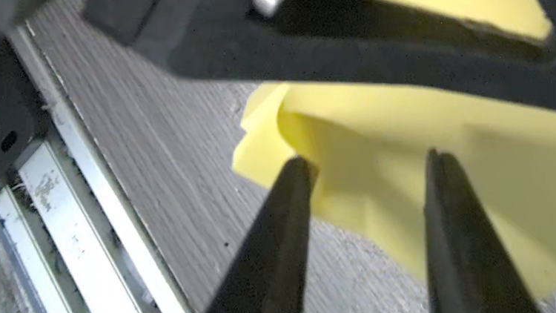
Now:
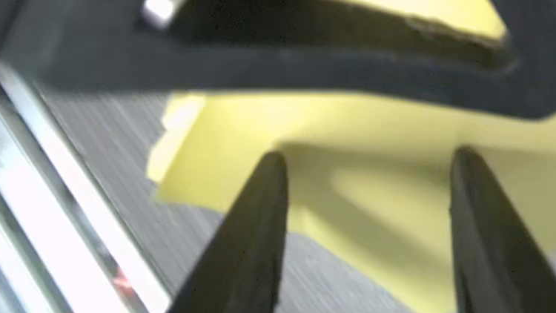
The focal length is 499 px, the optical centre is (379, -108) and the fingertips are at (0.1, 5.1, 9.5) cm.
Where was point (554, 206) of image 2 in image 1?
out of view
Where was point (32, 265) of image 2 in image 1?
[77, 311]
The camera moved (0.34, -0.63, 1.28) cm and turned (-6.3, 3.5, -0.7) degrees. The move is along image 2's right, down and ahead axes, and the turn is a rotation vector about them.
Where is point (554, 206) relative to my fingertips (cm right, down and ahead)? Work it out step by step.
Same point in image 1: out of view, so can't triangulate
Depth: about 9.9 cm
Right of the camera: about 3.5 cm
Down from the camera: about 5.8 cm
From the fingertips = (right, down, depth) - fingertips = (3.5, 5.8, 9.9) - (0.1, 5.1, 9.5) = (3.4, 0.7, 0.4) cm
Between the fingers? maybe
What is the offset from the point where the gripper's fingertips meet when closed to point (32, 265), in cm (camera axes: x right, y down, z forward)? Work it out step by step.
Same point in image 1: (77, 311)
Lens distortion: small
Without the rotation = (77, 311) rotated by (6.3, -3.5, 0.7) degrees = (56, 235)
Shift in y = 235 - 265 = -30 px
Pixels from centre = 235 - (-108) = 343 px
Depth = (focal length * move down - pixels from centre * move ahead) / shift = (499 * (-0.63) - 343 * 1.28) / (-30) = (-314.37 - 439.04) / (-30) = -753.41 / (-30) = 25.1 cm
Right of the camera: about -17.4 cm
Down from the camera: about 17.6 cm
From the fingertips = (right, down, depth) - fingertips = (-17.4, 17.6, 25.1) - (0.1, 5.1, 9.5) = (-17.5, 12.5, 15.6) cm
Between the fingers? no
